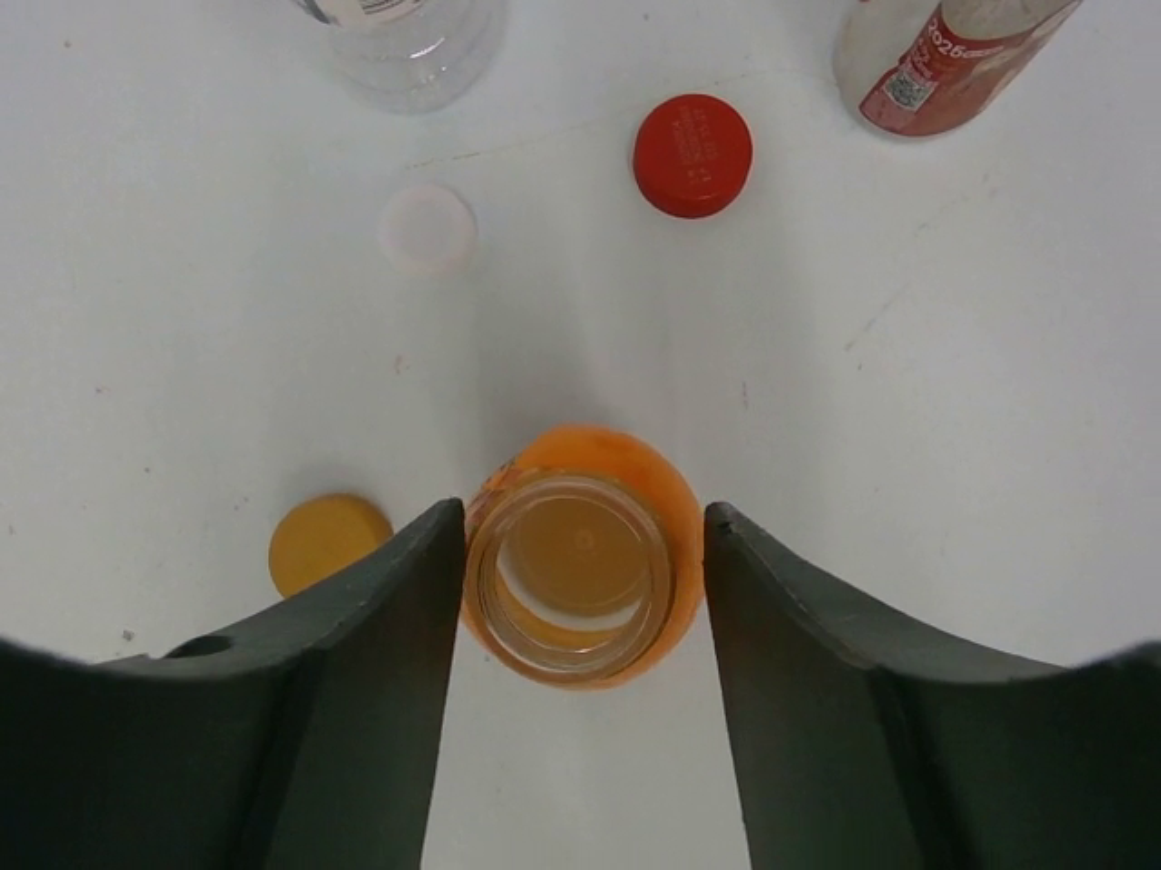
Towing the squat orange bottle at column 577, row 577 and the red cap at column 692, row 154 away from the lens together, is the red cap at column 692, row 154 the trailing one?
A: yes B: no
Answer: B
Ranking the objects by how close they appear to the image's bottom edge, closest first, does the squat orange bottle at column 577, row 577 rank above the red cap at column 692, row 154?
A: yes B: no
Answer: A
